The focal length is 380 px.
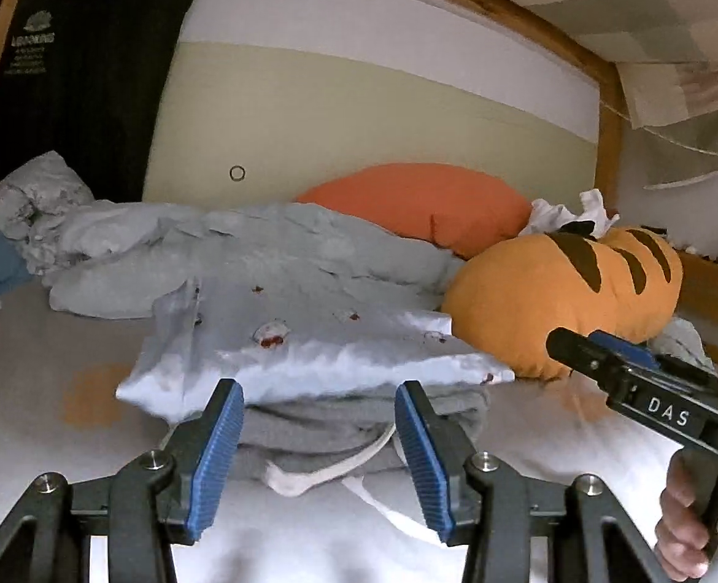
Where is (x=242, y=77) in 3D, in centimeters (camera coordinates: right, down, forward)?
(-27.1, -52.5, 78.5)

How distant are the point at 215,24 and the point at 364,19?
0.389 meters

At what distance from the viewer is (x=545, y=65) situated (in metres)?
1.019

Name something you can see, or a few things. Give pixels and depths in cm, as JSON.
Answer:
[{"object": "white bed sheet", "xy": [11, 434], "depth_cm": 19.1}, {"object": "folded pale blue printed cloth", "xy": [294, 354], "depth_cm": 26.2}, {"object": "folded grey knit pants", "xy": [318, 424], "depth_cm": 27.5}, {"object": "orange pillow", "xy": [429, 206], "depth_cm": 81.6}, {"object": "dark hanging garment", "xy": [85, 65], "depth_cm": 58.6}, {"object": "rumpled light blue duvet", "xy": [257, 249], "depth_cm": 60.6}]

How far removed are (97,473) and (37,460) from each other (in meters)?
0.053

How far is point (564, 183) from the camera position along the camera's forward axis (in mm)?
1177

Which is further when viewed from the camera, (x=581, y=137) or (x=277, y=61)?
(x=581, y=137)

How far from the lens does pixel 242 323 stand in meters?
0.278

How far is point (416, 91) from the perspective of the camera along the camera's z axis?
3.044ft

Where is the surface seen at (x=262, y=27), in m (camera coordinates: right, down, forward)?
(-0.219, -0.660, 0.755)

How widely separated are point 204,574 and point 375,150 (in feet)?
3.133

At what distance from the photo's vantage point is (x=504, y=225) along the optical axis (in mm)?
846

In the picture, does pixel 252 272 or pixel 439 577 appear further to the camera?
pixel 252 272

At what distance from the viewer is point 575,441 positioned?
1.166ft

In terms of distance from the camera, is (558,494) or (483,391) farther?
(483,391)

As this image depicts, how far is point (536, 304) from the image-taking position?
0.460 m

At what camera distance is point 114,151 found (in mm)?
710

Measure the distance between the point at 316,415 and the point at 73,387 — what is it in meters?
0.240
